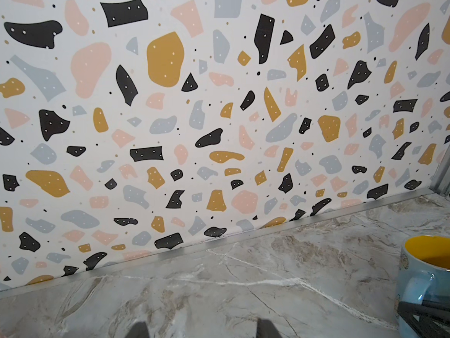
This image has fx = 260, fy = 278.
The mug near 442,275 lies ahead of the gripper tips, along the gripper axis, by 0.163 metres.
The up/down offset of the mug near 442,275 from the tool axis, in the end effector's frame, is 0.133 metres down.
